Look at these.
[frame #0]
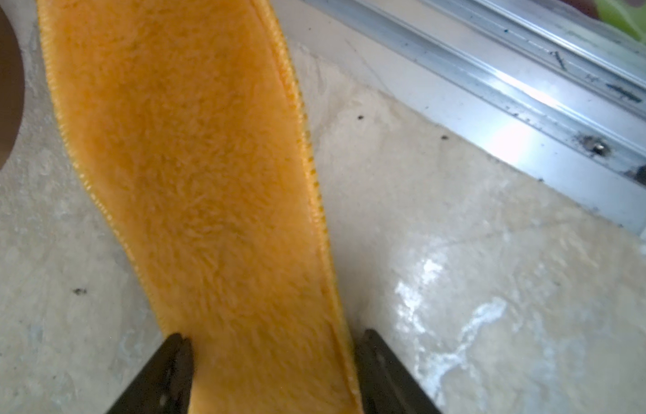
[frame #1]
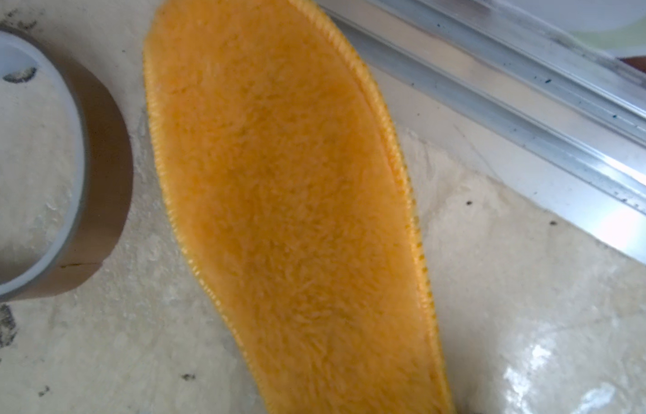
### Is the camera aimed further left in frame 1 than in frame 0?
yes

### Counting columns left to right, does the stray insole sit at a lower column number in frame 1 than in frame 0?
no

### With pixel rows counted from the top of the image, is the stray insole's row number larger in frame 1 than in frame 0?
yes

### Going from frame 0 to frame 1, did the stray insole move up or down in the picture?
down

